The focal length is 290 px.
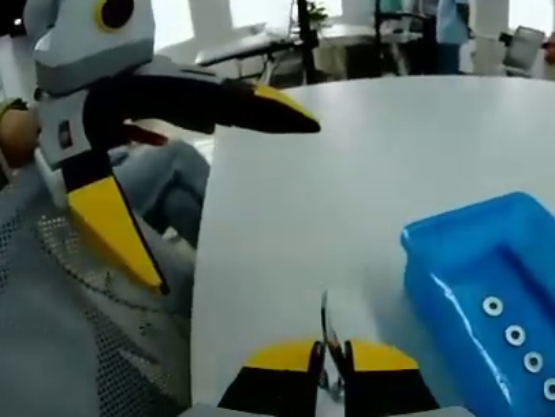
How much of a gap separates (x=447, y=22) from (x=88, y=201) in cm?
216.0

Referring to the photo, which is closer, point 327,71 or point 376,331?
point 376,331

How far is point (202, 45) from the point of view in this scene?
3674mm

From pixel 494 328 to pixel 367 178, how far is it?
8.17 inches

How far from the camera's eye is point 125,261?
8.4 centimetres

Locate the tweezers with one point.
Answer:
(328, 330)

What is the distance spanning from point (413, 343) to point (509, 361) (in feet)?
0.23

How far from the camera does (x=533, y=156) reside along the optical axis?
285 mm

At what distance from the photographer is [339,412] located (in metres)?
0.14

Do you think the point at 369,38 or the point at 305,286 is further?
the point at 369,38

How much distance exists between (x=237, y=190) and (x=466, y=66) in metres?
2.31

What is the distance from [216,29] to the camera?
353.6cm

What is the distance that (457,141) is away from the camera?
0.34 metres

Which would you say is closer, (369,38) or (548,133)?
(548,133)

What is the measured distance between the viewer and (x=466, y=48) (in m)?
1.63

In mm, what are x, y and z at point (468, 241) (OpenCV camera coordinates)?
(138, 26, 179)

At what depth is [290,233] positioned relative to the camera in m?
0.26

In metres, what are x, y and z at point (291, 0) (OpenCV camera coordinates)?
(0.012, -0.500, 0.571)
